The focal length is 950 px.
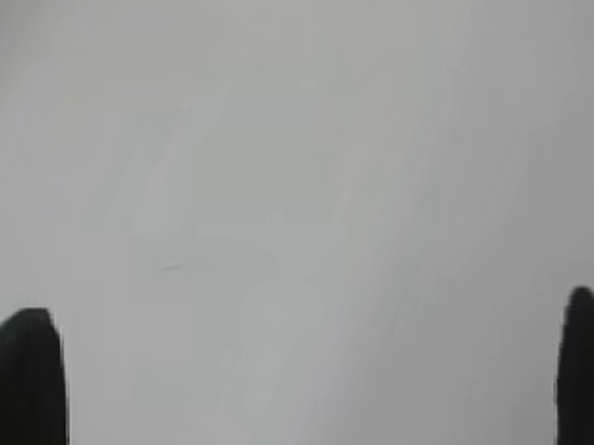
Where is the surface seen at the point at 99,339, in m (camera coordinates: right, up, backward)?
(-0.094, -0.056, -0.461)

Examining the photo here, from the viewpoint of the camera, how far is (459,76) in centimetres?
51.4

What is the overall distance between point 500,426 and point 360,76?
198 millimetres

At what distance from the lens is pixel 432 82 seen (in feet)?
1.684

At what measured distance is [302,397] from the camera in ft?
1.469

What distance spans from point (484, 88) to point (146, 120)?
18.4 centimetres

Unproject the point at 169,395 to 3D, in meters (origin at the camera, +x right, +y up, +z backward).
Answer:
(-0.059, -0.080, -0.450)

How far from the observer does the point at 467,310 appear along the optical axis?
0.462m

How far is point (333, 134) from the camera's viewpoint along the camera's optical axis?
502 millimetres

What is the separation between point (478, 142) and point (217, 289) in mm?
157

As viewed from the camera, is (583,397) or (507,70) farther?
(507,70)

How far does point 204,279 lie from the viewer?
0.472m

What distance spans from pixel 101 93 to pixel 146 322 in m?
0.133

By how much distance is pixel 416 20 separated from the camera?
530 mm

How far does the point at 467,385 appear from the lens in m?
0.448

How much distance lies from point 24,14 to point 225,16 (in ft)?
0.372

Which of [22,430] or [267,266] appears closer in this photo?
[22,430]

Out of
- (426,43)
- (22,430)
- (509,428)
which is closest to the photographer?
(22,430)

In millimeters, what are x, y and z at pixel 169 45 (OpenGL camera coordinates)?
(-71, 99, -526)

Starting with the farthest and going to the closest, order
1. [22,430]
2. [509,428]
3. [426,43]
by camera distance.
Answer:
[426,43], [509,428], [22,430]

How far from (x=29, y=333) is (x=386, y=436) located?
35.0cm

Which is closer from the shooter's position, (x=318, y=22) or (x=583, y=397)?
(x=583, y=397)

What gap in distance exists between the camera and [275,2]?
1.761ft
